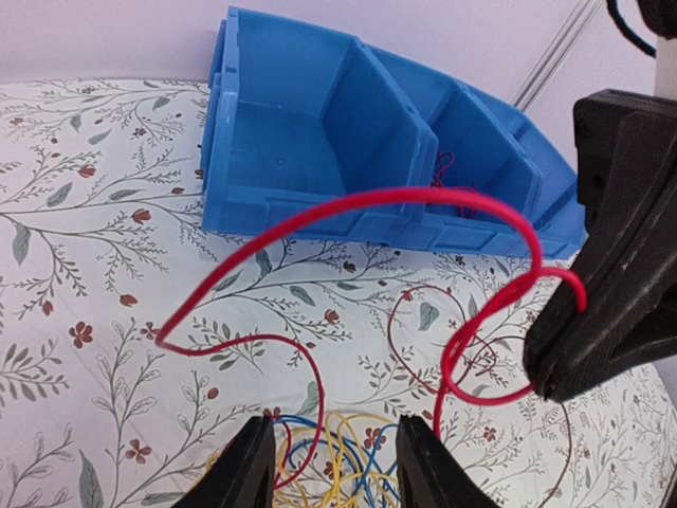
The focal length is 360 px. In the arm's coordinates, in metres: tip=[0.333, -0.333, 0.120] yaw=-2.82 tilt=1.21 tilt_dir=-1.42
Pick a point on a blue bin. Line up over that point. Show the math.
Blue bin: pixel (311, 122)
Going straight down, the gripper lands at: (255, 469)
Error right in the picture ≈ 0.014 m
Error up in the picture ≈ 0.363 m
Picture right, in the arm's axes = (cos(yaw), sin(yaw)) = (cos(-2.82), sin(-2.82)) = (-0.949, -0.316)
Picture up, in the arm's axes = (-sin(yaw), cos(yaw)) = (0.316, -0.949)
Move = error right × picture right + error up × picture up = 0.014 × (-0.949, -0.316) + 0.363 × (0.316, -0.949) = (0.101, -0.349) m
New position = tip + move = (0.333, -0.333) + (0.101, -0.349) = (0.434, -0.682) m
Length of the move = √(0.101² + (-0.349)²) = 0.363 m
Lined up already (within 0.02 m)? 0.363 ≥ 0.02, so no
